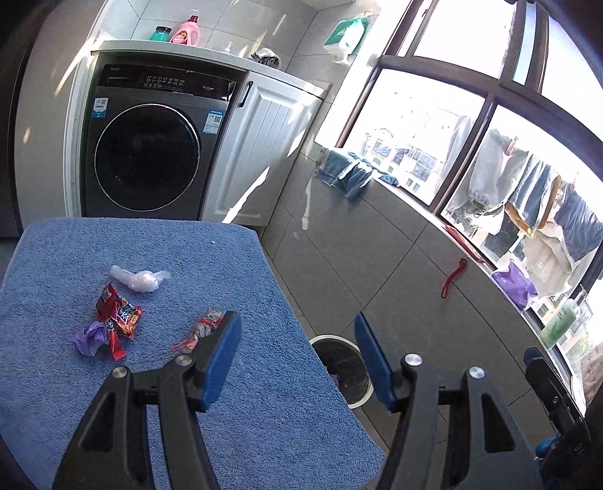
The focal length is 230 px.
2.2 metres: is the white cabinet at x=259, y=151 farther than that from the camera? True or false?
false

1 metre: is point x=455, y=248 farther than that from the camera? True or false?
false

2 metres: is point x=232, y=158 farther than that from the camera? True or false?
false

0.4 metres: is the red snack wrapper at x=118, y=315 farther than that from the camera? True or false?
false

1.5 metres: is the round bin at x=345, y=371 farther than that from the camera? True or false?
false

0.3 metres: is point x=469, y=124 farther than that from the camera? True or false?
true

